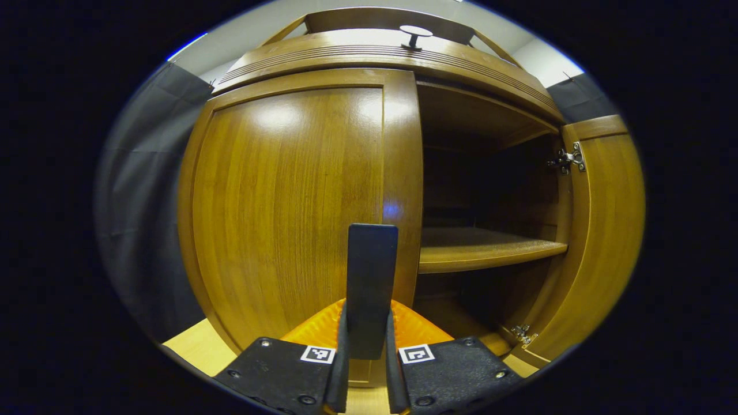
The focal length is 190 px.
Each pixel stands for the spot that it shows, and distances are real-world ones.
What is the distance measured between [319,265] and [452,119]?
0.309m

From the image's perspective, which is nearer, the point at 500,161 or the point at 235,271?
the point at 235,271

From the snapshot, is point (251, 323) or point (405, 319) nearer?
point (405, 319)

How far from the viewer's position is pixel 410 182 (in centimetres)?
14.3

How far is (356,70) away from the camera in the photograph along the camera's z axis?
13.8cm

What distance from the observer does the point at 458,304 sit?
1.459 feet

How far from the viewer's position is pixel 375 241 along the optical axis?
0.106 meters

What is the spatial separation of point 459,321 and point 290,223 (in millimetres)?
493

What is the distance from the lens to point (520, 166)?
26.3 cm

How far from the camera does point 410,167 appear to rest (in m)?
0.143

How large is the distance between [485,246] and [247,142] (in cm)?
31.0

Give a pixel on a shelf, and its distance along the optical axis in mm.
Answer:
(485,251), 182 mm

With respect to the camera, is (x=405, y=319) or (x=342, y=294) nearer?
(x=405, y=319)

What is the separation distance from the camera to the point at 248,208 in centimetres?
14.5

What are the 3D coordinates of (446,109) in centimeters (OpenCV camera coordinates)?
(11.5, -16.7, 21.8)

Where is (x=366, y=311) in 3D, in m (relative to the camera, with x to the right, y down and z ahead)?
(-0.001, 0.077, 0.106)

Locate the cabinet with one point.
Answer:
(380, 55)

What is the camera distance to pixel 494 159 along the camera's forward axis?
355 mm

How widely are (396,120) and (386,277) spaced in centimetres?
14.1
